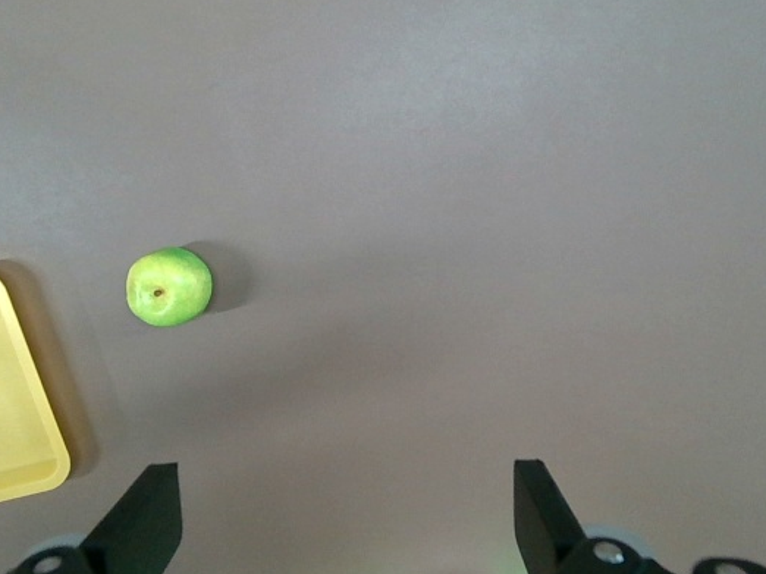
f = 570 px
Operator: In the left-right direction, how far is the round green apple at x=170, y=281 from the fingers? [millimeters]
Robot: 193 mm left.
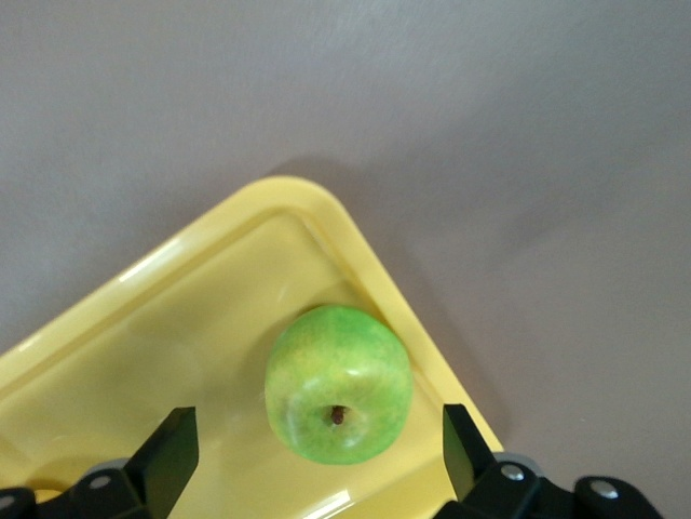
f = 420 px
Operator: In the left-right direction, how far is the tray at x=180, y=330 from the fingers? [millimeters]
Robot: 91 mm left.
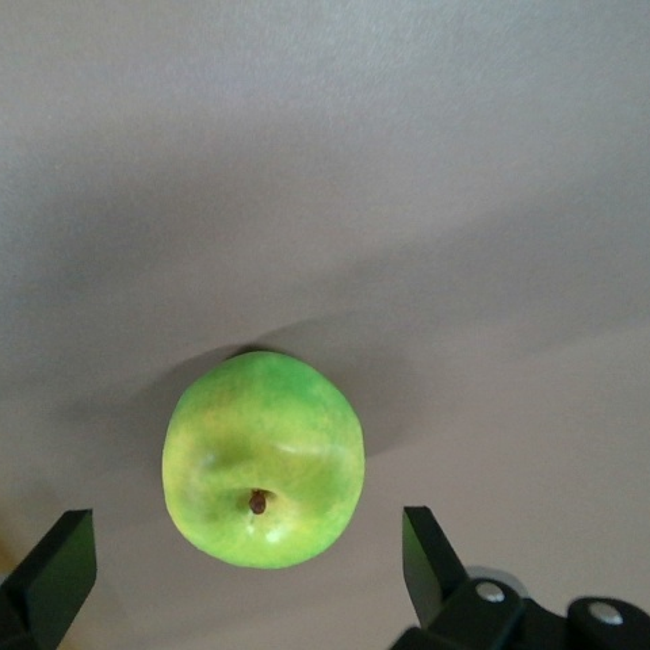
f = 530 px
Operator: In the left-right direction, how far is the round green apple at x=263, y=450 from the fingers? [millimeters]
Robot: 4 mm right.
